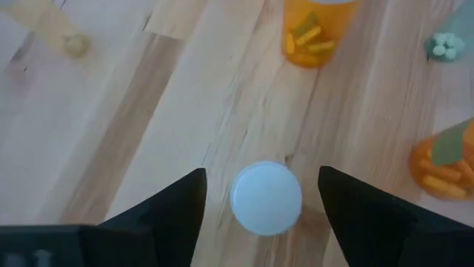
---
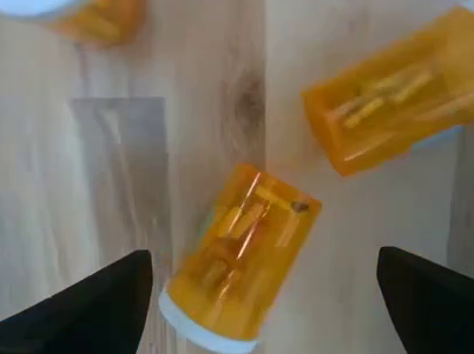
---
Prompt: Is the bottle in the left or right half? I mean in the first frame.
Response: right

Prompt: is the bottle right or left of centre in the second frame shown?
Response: right

